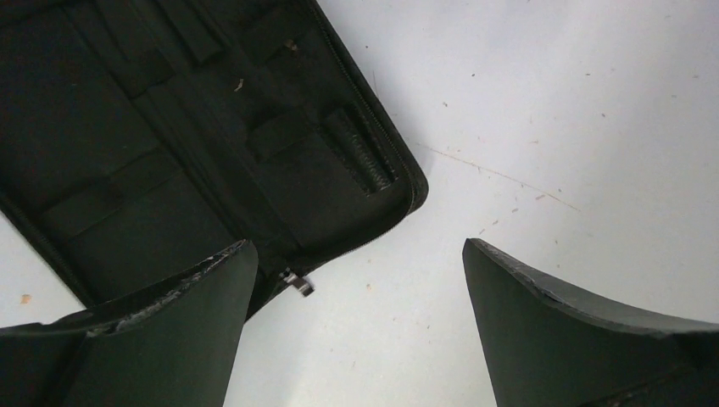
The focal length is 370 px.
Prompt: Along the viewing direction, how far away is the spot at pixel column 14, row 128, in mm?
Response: 212 mm

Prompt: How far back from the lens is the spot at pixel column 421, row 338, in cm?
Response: 26.3 cm

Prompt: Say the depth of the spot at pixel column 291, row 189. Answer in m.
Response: 0.230 m

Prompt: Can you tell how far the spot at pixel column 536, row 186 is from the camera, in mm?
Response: 246 mm

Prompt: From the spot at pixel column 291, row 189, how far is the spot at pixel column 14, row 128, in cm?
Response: 16.3 cm

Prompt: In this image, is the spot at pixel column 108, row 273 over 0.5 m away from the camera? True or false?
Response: false

